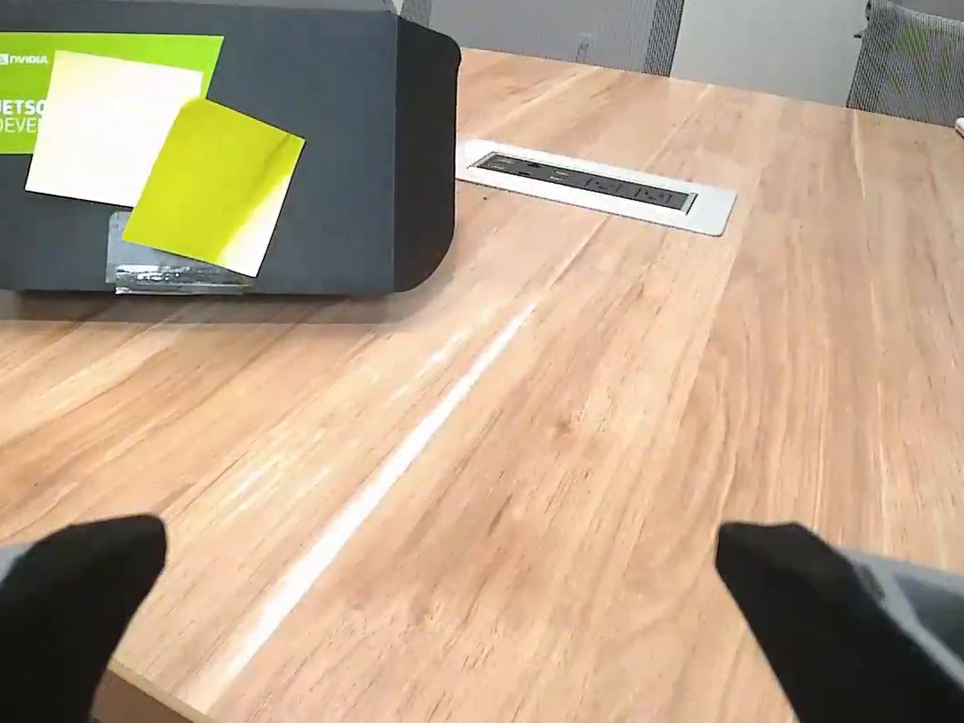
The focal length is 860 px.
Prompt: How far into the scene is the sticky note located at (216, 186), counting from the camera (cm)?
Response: About 45.2 cm.

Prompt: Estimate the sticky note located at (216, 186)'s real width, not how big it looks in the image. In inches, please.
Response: About 2.7 in.

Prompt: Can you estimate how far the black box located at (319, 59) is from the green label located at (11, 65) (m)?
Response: About 0.161 m.

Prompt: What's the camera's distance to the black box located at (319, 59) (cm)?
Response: About 45.1 cm.

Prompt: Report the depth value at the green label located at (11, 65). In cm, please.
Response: About 43.4 cm.

